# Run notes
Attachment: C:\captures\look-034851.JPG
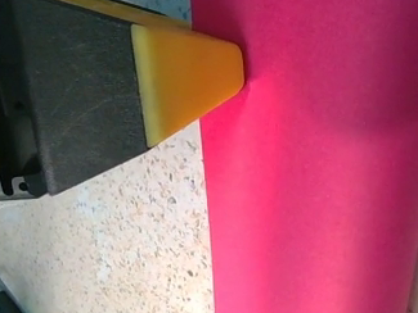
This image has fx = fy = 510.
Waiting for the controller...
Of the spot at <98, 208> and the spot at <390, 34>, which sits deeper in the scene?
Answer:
The spot at <98, 208>.
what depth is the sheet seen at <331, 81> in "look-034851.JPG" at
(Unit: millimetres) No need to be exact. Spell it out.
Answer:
One hundred thirty-three millimetres.
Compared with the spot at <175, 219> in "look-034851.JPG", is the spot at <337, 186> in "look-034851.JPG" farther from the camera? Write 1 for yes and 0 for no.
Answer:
0
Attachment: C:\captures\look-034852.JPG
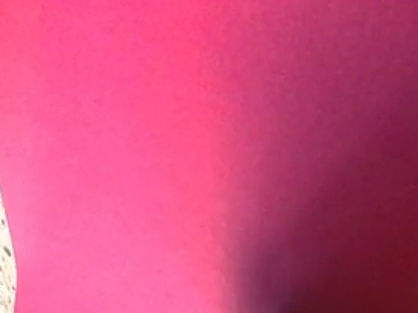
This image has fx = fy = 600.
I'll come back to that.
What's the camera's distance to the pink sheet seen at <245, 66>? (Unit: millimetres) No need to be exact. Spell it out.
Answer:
Eighty millimetres.
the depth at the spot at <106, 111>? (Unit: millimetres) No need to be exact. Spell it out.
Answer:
One hundred nine millimetres.
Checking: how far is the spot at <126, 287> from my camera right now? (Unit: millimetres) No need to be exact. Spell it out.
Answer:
One hundred thirty-one millimetres.
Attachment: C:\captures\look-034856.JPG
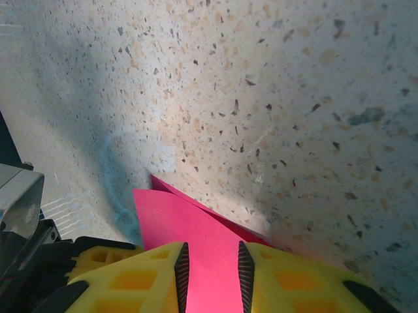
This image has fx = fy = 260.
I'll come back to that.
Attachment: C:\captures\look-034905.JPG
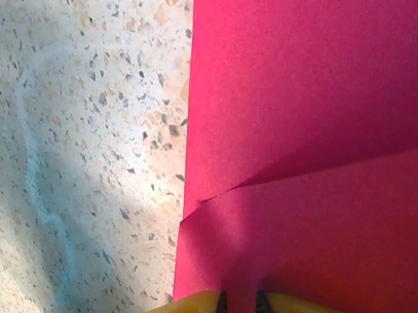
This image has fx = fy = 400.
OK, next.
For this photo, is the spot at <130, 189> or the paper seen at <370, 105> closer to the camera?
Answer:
The paper seen at <370, 105>.
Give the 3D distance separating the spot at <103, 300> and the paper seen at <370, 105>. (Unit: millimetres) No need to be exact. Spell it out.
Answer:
One hundred thirty-two millimetres.
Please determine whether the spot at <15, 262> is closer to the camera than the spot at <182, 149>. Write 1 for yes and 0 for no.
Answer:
0
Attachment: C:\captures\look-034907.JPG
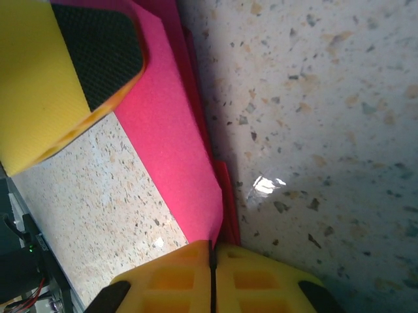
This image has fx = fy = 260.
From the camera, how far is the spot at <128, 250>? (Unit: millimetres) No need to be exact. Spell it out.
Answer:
One hundred fifty-seven millimetres.
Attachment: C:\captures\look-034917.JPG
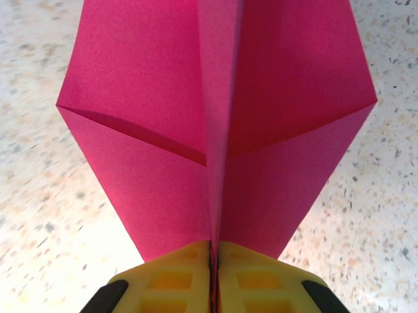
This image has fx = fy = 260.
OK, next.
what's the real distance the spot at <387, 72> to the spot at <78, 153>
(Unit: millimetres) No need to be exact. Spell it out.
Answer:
One hundred fifty-five millimetres.
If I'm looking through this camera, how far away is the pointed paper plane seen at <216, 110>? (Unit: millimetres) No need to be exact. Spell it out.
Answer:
Eighty-four millimetres.
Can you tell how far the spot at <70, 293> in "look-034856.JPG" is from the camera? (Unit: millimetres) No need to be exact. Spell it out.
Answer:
Fifty-seven millimetres.
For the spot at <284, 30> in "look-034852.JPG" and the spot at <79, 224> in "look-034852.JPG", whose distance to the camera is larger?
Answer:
The spot at <79, 224> in "look-034852.JPG".
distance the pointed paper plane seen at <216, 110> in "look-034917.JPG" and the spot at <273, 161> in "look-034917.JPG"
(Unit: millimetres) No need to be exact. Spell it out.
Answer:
Twenty-seven millimetres.
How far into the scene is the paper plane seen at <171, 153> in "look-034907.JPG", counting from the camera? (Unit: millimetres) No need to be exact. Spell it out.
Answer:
Ninety-two millimetres.
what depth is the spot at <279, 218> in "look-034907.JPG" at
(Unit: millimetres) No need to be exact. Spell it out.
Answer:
Seventy-two millimetres.
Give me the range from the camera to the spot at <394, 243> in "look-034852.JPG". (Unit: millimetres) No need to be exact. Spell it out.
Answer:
Seventy-three millimetres.
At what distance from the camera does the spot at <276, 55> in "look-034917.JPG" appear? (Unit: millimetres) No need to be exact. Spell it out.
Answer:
Eighty-three millimetres.
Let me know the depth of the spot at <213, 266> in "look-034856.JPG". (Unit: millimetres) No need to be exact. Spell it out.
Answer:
One hundred twenty-eight millimetres.
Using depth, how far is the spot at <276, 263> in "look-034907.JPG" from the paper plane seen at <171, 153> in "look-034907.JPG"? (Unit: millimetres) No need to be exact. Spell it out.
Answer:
Forty-nine millimetres.
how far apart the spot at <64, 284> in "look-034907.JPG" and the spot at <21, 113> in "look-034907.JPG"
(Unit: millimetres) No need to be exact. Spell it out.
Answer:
Three hundred twenty-five millimetres.
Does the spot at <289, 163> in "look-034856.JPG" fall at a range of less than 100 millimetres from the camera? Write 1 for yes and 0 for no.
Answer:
1
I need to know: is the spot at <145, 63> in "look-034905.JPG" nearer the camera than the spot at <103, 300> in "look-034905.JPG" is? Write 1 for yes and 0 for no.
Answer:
1
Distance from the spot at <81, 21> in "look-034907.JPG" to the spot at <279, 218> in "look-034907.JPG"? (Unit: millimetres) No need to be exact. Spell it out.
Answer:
Seventy-six millimetres.
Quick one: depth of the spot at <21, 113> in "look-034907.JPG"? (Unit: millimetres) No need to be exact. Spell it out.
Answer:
Seventy-four millimetres.
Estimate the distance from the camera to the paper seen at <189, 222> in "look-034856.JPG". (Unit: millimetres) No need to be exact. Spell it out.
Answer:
One hundred thirty millimetres.
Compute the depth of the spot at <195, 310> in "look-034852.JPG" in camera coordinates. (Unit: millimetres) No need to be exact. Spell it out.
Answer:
One hundred fourteen millimetres.
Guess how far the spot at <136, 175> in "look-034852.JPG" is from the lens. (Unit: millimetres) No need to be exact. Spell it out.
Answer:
One hundred ten millimetres.
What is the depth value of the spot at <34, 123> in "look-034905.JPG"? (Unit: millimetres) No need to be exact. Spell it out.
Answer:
One hundred fifty millimetres.
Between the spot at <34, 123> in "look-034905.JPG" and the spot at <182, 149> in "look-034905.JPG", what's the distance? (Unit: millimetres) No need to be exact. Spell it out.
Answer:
Seventy-nine millimetres.
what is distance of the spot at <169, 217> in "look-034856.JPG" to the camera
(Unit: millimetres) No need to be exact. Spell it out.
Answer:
One hundred forty-one millimetres.
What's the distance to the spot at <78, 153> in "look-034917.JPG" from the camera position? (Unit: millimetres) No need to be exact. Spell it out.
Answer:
One hundred thirty-one millimetres.
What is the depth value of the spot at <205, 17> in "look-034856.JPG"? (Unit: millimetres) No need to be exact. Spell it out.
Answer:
Eighty-one millimetres.
